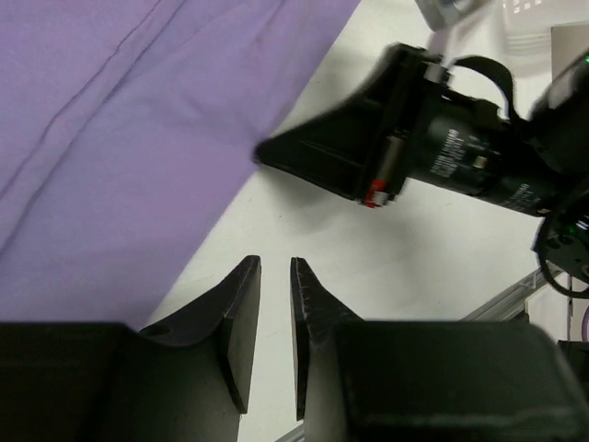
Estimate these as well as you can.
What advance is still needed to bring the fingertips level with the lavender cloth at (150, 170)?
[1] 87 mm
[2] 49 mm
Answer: 1
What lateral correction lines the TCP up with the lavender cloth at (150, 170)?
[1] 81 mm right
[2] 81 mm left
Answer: 2
